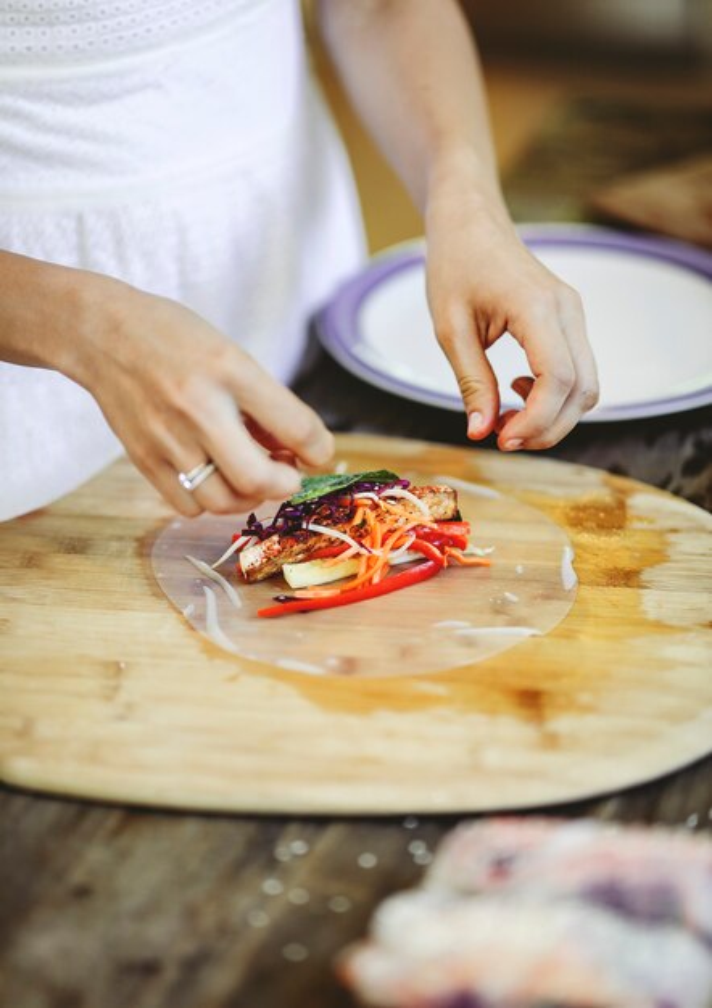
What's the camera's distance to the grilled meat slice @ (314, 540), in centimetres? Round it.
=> 100 cm.
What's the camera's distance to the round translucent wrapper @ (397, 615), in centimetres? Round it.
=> 96 cm.
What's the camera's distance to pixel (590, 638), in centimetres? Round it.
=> 94 cm.
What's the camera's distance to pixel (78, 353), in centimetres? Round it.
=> 89 cm.
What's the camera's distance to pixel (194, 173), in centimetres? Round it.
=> 110 cm.
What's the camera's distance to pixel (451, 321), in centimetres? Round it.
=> 104 cm.
